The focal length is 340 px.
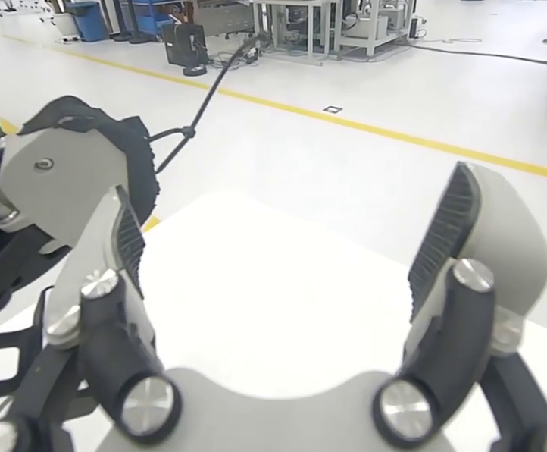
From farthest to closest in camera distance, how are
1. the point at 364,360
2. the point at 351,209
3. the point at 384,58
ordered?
1. the point at 384,58
2. the point at 351,209
3. the point at 364,360

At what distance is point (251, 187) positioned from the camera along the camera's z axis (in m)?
1.78

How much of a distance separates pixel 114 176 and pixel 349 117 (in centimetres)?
241.8

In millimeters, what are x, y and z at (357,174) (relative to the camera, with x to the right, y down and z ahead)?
(458, -295, 1817)

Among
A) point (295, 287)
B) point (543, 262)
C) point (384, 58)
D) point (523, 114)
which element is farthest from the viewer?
point (384, 58)

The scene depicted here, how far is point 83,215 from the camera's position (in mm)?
131

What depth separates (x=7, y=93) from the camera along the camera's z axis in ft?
9.48

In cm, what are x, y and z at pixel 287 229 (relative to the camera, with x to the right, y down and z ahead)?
(2.1, -0.1, 49.2)

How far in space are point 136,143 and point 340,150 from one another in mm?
1996

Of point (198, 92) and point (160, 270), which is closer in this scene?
point (160, 270)

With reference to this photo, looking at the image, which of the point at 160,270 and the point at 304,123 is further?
the point at 304,123

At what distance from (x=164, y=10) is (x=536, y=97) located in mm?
4472

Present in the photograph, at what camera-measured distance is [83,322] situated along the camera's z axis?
79 millimetres

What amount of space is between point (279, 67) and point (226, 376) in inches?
138.80

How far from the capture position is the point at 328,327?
1.240ft

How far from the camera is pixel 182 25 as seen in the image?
10.568 ft

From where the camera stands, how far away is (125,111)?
2.58 m

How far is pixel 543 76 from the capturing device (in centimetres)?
280.5

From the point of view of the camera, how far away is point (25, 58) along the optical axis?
12.586ft

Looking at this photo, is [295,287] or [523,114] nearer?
[295,287]

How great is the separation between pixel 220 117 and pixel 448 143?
5.170ft

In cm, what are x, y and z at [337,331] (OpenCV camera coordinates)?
(6.7, 10.4, 37.4)

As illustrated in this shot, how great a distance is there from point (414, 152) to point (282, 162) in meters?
0.79
